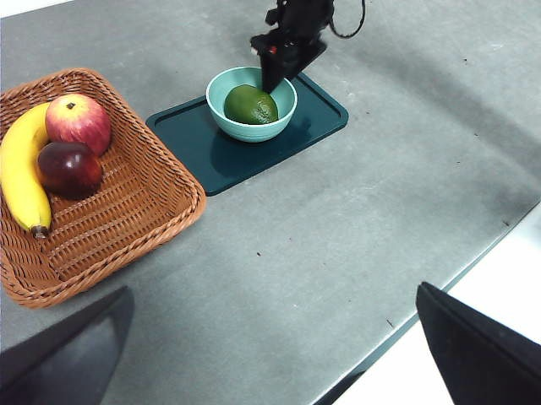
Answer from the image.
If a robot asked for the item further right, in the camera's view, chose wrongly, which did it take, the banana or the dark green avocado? the banana
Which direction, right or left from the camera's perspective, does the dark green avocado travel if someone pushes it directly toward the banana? left
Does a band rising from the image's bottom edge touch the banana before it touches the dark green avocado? yes
